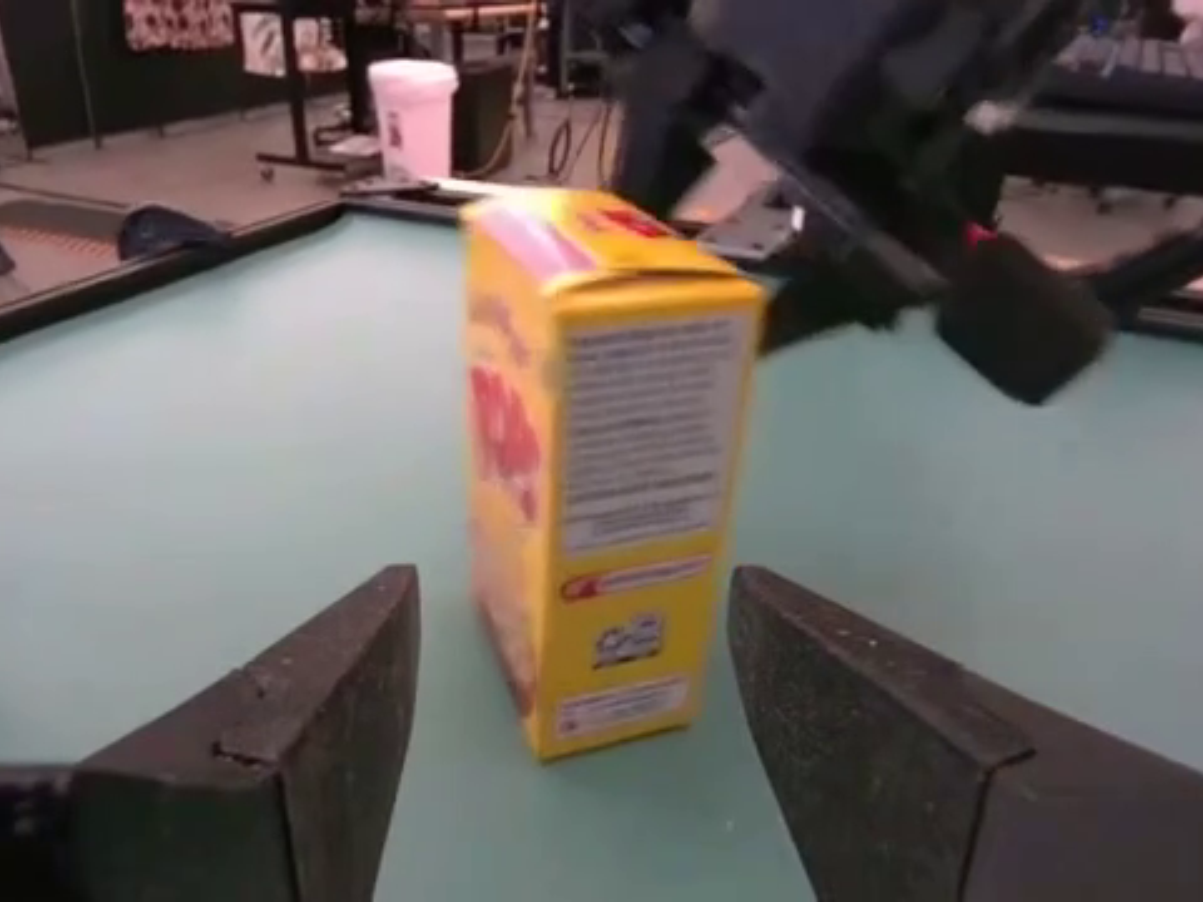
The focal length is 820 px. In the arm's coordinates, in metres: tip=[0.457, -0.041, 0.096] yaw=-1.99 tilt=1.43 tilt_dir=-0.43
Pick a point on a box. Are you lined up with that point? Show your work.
Box: at (615, 316)
Going straight down, the gripper lands: below the image
Offset right in the image ≈ 0.009 m
Offset up in the image ≈ 0.054 m
Image right, in the arm's axes = (cos(yaw), sin(yaw)) = (cos(-1.99), sin(-1.99)) = (-0.407, -0.913)
Image up, in the arm's axes = (-sin(yaw), cos(yaw)) = (0.913, -0.407)
Move = offset right × image right + offset up × image up = 0.009 × (-0.407, -0.913) + 0.054 × (0.913, -0.407) = (0.046, -0.030) m
Target = tip + move = (0.457, -0.041) + (0.046, -0.030) = (0.503, -0.071) m
Length of the move = √(0.046² + (-0.030)²) = 0.055 m
Lined up (within 0.02 m)? 0.055 ≥ 0.02, so no
